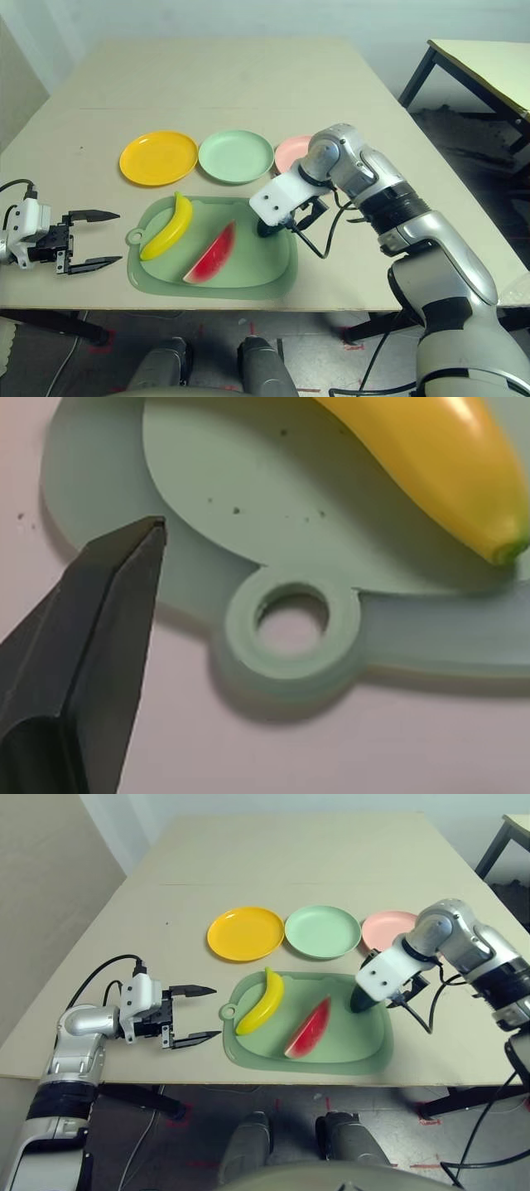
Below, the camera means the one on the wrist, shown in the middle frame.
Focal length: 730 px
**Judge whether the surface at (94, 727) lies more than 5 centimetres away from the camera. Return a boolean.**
True

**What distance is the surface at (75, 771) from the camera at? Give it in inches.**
3.5 inches

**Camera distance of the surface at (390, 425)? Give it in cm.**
17.2 centimetres

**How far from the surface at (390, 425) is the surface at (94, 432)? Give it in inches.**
3.9 inches

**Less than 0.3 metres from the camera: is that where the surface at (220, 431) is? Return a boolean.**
True

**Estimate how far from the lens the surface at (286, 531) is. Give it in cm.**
18.8 centimetres

